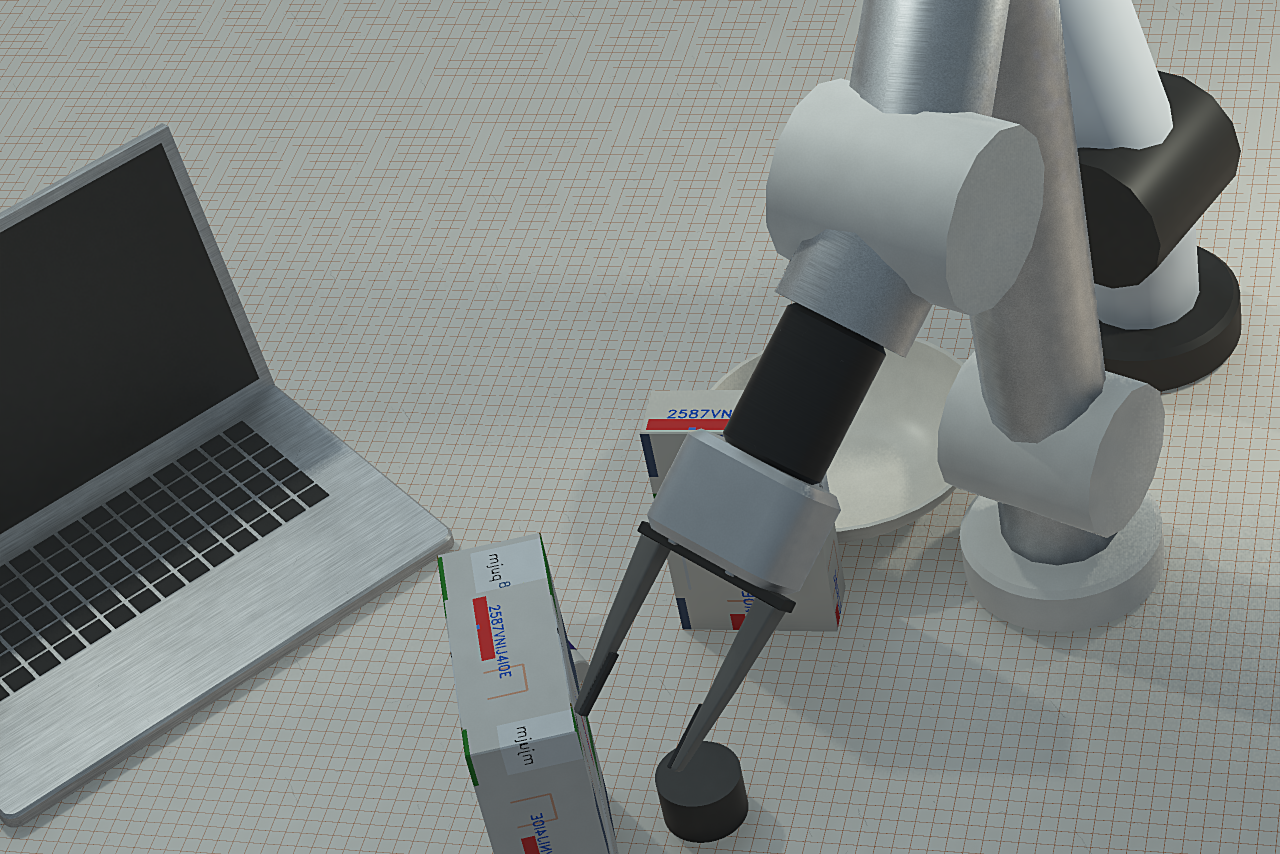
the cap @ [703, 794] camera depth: 1.7 m
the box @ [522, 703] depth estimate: 1.6 m
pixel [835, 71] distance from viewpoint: 2.3 m
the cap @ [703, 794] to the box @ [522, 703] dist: 0.2 m
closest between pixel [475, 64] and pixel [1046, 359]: pixel [1046, 359]
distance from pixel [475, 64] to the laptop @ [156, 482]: 0.5 m
